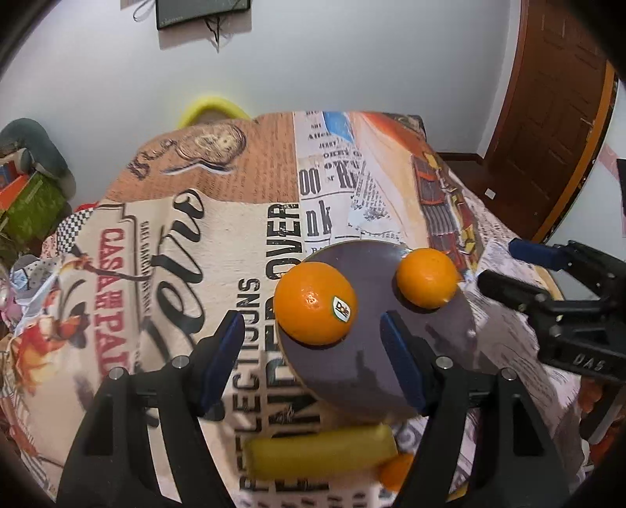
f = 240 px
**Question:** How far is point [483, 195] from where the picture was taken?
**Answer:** 1399 mm

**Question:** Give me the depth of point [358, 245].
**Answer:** 269 mm

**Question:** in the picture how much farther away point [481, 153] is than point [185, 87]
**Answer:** 865 mm

